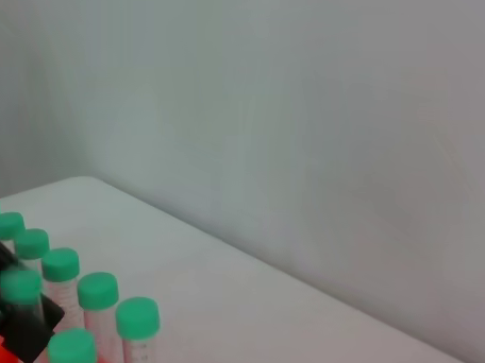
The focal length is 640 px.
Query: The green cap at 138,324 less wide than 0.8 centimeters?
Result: No
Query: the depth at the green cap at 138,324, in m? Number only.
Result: 0.282
